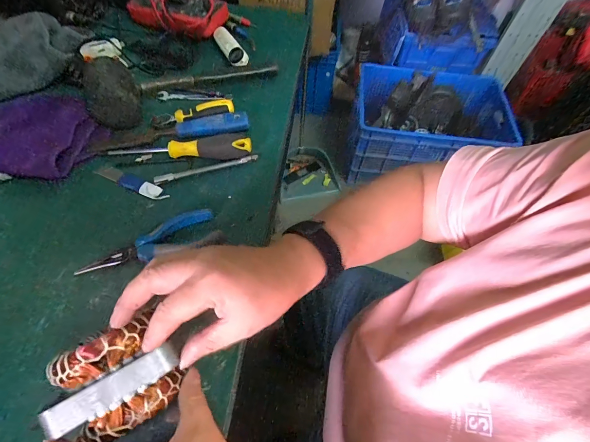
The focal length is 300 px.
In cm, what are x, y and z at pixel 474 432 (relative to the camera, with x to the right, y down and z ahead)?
(12.2, 14.4, 20.5)

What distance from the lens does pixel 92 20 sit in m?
0.576

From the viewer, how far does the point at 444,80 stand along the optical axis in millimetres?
1404

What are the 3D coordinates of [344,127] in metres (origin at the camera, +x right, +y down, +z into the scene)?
(0.253, -0.477, 1.538)

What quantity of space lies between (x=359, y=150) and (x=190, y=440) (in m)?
1.203

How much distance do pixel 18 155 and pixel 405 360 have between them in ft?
1.727

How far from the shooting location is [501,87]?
56.45 inches

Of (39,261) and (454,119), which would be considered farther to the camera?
(454,119)

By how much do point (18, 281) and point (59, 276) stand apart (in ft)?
0.147

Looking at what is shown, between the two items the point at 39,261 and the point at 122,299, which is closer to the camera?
the point at 122,299

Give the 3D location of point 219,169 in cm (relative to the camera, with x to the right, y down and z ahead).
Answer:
(-10.5, -7.1, 41.6)

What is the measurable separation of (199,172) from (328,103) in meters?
1.302

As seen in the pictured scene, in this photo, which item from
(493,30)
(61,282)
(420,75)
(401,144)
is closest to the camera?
(61,282)

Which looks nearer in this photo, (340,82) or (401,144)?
(401,144)

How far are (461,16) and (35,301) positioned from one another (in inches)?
73.39

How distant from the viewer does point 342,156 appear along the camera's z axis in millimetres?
1622

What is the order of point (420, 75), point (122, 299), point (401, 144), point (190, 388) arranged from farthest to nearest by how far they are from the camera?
point (420, 75)
point (401, 144)
point (190, 388)
point (122, 299)

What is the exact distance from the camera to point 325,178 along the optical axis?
1.436m

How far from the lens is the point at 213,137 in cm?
41.8

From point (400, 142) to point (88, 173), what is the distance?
1111 mm

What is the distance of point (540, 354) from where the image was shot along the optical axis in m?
0.179

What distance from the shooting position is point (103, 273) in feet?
1.094

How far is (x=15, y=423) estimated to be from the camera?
0.266 m
